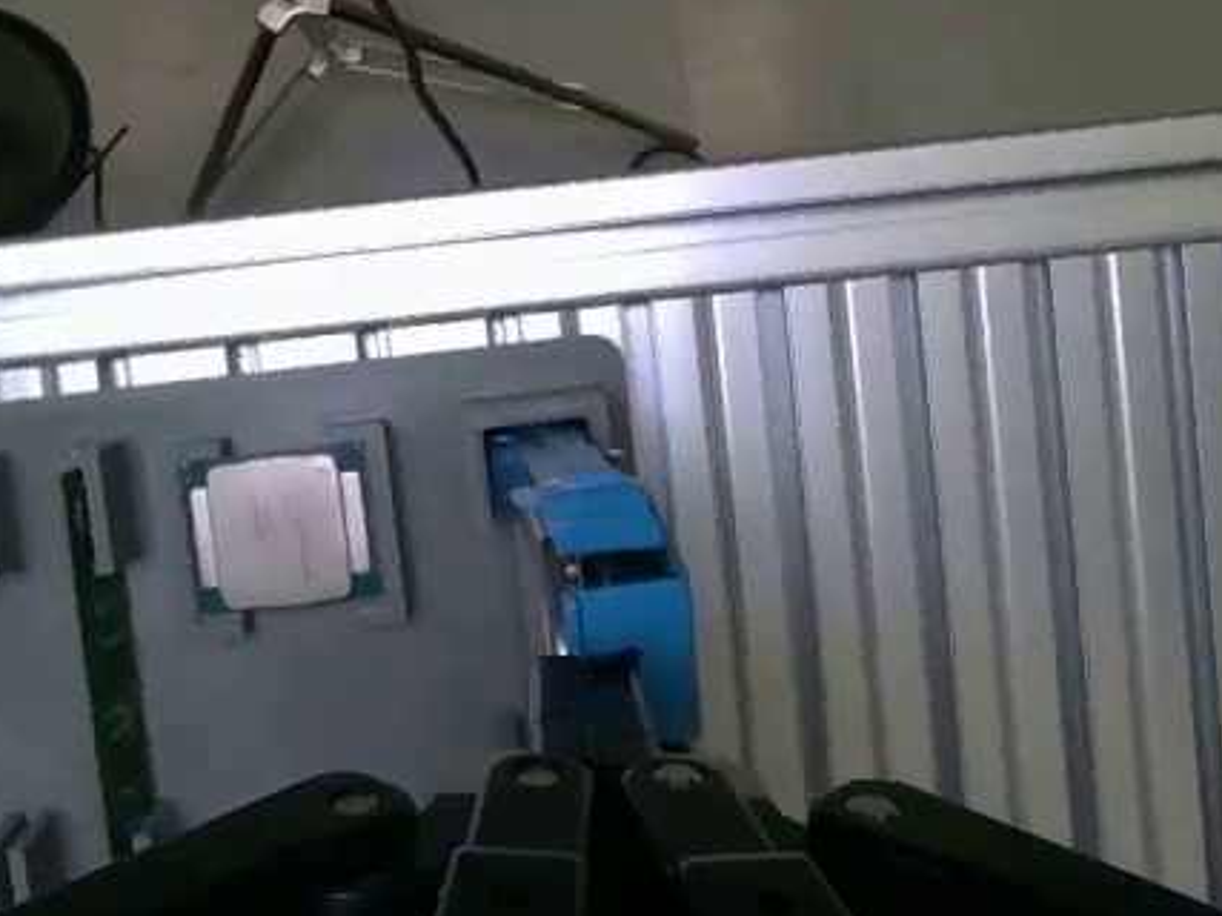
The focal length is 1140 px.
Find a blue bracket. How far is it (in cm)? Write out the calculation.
Location: (593, 519)
Endpoints: (561, 602), (669, 544)
Apparent size = sqrt((669 - 561)^2 + (602 - 544)^2) = 123 px
Real size: about 2.2 cm
Depth = focal length * real size / apparent size = 1140 * 2.2 / 123 = 20.4 cm
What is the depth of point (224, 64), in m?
1.116
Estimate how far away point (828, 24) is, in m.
1.134
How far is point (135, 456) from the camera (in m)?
0.336
